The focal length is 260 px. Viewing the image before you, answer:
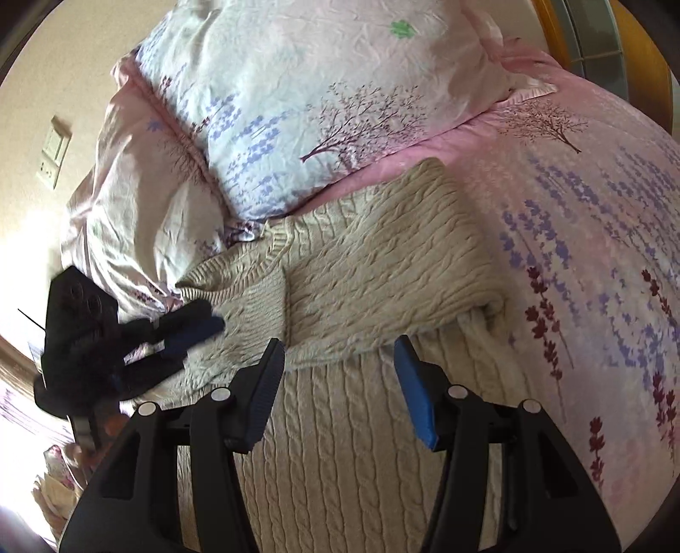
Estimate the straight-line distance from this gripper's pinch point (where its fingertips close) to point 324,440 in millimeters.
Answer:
72

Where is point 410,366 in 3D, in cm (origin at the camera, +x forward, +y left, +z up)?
(9.3, -2.7, -3.4)

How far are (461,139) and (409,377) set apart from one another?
0.802 ft

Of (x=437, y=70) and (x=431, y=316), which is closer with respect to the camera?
(x=431, y=316)

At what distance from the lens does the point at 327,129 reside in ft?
0.764

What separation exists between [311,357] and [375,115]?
22.5 cm

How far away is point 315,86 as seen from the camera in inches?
7.93

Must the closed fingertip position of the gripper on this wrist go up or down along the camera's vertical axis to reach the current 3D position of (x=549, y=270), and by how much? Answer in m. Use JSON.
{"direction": "up", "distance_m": 0.040}

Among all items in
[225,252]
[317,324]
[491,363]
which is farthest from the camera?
[225,252]

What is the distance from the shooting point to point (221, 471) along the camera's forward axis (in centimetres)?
4.5

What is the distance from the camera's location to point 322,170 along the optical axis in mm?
268

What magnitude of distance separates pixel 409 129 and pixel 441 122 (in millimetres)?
37

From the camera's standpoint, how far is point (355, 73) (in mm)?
190

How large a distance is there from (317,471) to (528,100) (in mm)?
418

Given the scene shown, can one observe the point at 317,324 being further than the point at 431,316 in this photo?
Yes

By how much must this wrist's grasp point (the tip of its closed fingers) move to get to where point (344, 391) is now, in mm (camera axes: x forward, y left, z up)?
(29, -1, -38)

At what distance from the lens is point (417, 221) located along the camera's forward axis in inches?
7.08

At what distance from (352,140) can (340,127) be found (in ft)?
0.060

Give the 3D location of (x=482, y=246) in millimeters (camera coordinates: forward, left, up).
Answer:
(138, -84, 18)

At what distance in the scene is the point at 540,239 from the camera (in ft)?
0.443

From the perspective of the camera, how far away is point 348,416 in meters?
0.147

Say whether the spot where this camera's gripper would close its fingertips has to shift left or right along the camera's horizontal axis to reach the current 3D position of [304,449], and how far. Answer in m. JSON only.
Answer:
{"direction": "left", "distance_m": 0.025}

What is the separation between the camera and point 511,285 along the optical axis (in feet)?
0.444

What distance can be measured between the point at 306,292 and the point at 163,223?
0.793 feet

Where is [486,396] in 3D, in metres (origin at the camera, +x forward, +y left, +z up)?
(0.106, -0.073, -0.060)

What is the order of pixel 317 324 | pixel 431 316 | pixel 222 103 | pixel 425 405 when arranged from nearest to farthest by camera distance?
pixel 425 405
pixel 431 316
pixel 317 324
pixel 222 103

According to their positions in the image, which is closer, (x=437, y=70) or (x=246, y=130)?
(x=437, y=70)
